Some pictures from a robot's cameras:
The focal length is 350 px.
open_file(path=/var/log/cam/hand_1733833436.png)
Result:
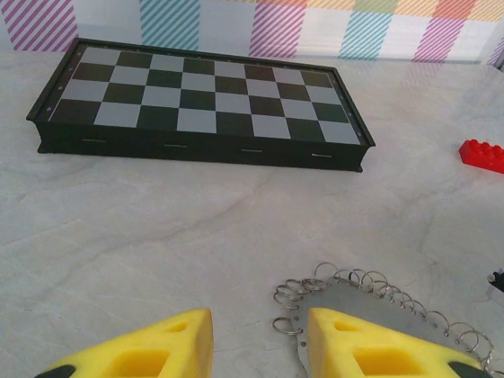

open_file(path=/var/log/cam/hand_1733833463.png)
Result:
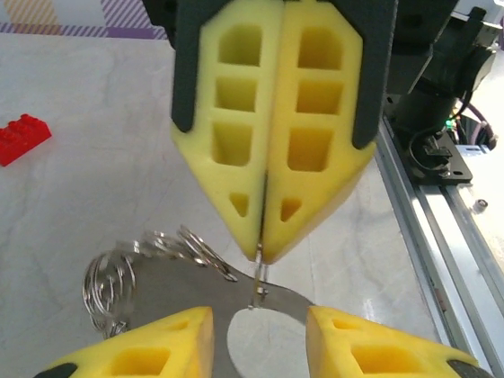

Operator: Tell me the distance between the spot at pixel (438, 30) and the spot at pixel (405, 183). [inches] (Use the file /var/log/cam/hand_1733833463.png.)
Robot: 11.6in.
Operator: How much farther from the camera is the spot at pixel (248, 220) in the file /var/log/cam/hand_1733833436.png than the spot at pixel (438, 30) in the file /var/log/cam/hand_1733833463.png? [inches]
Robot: 8.9in.
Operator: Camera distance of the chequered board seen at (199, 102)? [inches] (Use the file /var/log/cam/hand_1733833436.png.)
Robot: 15.6in.
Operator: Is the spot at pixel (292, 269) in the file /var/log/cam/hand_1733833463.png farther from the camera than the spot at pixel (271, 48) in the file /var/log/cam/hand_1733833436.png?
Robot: No.
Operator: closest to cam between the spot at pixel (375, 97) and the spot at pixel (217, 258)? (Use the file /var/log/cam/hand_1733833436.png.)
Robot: The spot at pixel (217, 258).
